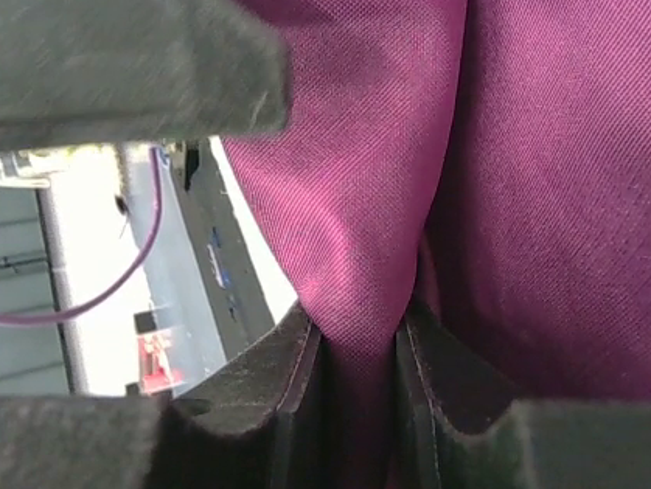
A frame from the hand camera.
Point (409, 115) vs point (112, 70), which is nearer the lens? point (112, 70)
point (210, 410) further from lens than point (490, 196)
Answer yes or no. no
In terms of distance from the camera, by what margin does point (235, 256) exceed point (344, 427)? 211 millimeters
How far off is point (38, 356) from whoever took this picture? 2268 millimeters
